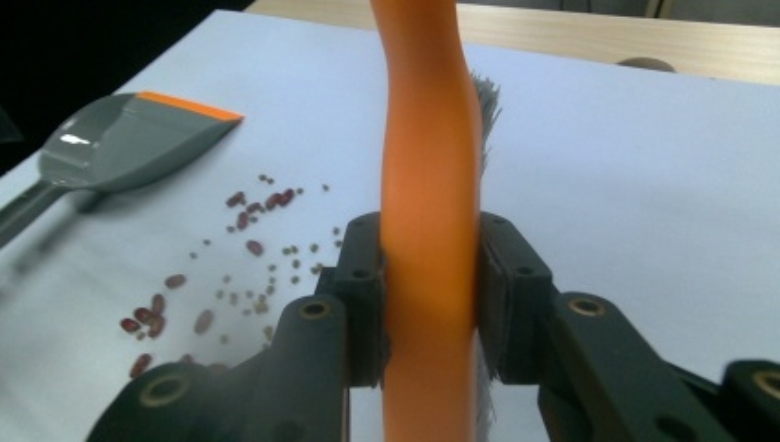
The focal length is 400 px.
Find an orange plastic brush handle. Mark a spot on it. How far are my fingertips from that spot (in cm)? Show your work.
Where the fingertips would meet: pixel (420, 243), depth ≈ 11.2 cm
Orange plastic brush handle: pixel (431, 166), depth ≈ 8.3 cm
Ahead = object depth - fingertip depth = 8.3 - 11.2 = -2.9 cm
Right of the fingertips ≈ 0.0 cm
Down from the fingertips ≈ -1.8 cm
Straight-line distance = √(ahead² + right² + down²) = √((-2.9)² + 0.0² + (-1.8)²) = 3.4 cm
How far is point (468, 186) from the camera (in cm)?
8.5
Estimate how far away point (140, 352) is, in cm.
26.6
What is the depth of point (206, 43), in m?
0.52
